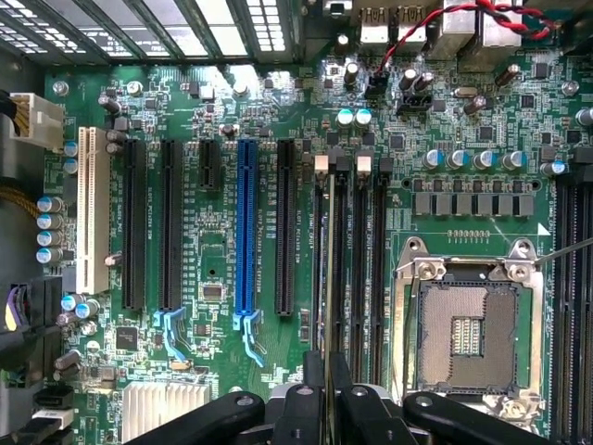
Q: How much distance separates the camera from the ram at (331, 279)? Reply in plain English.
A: Close to 18.9 cm.
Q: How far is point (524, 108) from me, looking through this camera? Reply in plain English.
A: Approximately 18.8 cm.
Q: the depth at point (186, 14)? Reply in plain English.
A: Somewhere near 15.1 cm.
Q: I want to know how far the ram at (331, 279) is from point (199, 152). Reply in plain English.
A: Approximately 9.5 cm.
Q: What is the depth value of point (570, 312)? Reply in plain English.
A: Somewhere near 18.6 cm.
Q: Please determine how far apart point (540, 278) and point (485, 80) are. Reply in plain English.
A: The distance is about 10.7 cm.
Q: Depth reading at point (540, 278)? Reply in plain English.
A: Looks like 18.7 cm.
